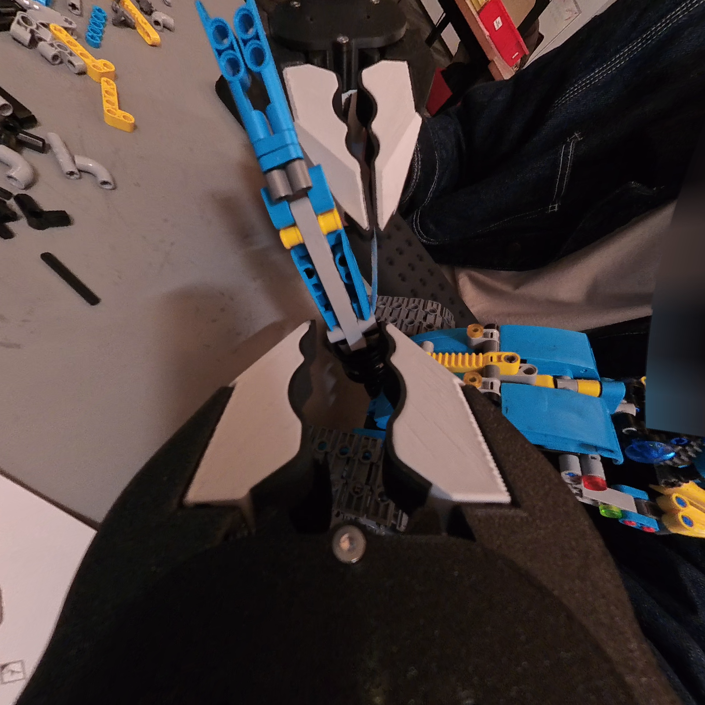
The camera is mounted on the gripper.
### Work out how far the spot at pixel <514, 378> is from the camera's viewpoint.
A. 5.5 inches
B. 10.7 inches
A

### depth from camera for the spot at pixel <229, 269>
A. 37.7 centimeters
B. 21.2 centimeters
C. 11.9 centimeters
B

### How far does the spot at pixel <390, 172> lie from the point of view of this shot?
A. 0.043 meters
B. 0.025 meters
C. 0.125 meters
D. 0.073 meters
C

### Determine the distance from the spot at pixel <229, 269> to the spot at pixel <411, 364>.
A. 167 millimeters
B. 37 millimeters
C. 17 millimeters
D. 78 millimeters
A

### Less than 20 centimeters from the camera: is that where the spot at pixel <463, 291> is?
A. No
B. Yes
A

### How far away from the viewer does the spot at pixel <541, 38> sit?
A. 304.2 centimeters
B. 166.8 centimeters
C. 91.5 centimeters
A

